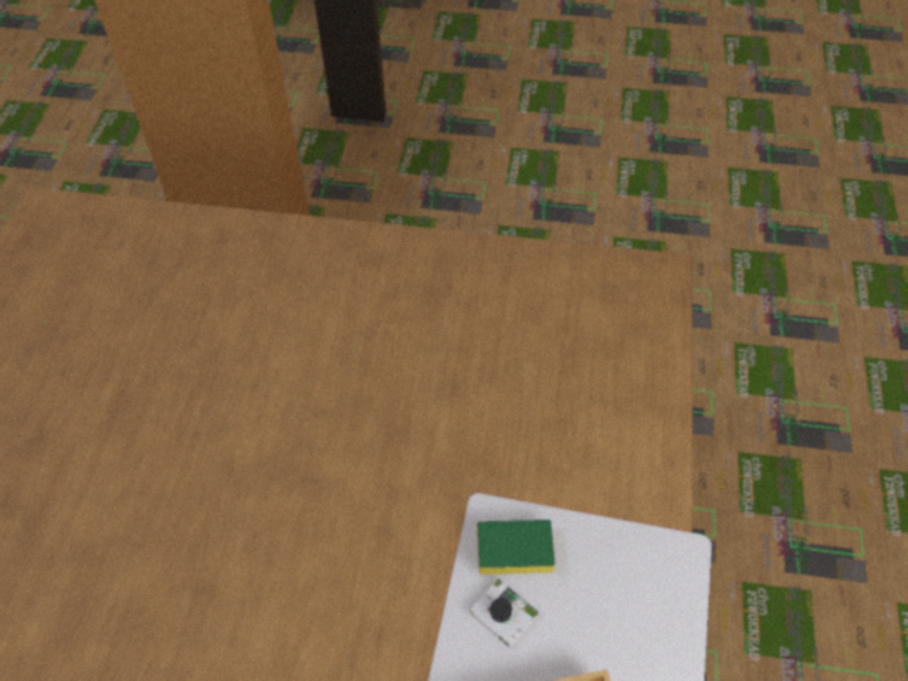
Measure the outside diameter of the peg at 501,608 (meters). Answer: 0.03 meters
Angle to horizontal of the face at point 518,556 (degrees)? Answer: 0°
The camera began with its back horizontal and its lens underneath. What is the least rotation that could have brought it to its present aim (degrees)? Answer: 36°
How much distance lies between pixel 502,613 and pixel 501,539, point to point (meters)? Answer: 0.09 meters
